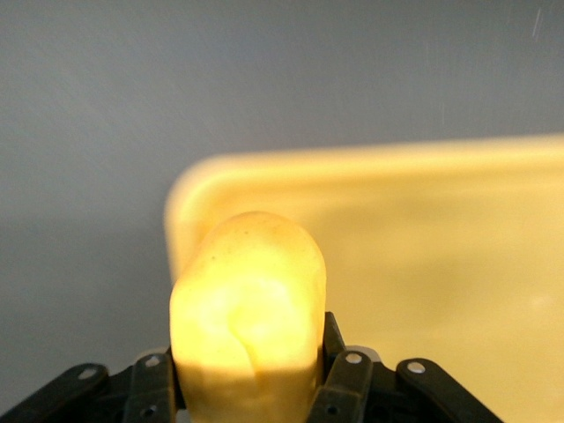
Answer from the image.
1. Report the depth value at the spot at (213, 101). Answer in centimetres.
20.6 cm
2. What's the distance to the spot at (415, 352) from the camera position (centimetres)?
23.7 cm
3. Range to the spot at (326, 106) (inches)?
8.3 in
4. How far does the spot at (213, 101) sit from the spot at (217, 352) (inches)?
5.9 in
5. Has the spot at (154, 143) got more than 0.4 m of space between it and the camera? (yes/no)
no
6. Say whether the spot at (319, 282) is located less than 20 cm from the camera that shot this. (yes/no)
yes
